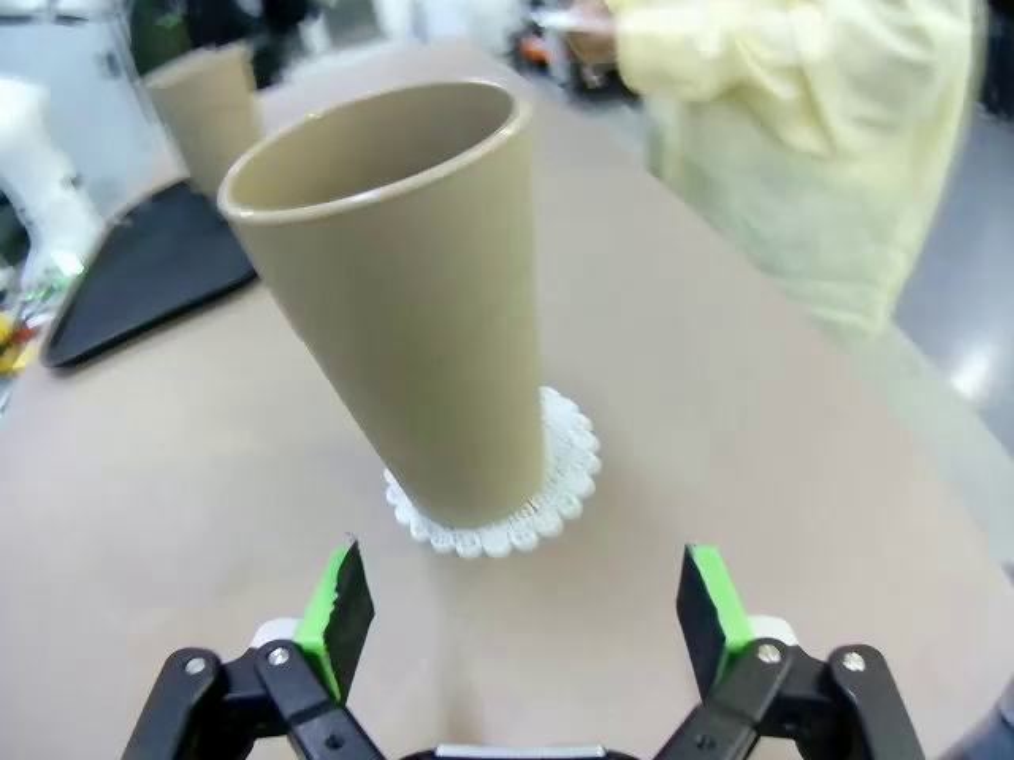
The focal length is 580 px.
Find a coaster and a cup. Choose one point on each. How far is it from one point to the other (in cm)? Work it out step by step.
Coaster: at (572, 444), depth: about 25.9 cm
Cup: at (377, 214), depth: about 11.6 cm
Difference in the image plane: about 8.2 cm
Depth difference = 25.9 - 11.6 = 14.3 cm
Distance = sqrt(difference in the image plane^2 + depth difference^2) = sqrt(8.2^2 + 14.3^2) = 16.5 cm
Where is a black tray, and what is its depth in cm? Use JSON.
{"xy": [170, 257], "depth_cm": 46.7}
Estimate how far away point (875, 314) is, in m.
0.570
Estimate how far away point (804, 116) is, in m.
0.427
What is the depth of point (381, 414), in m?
0.175
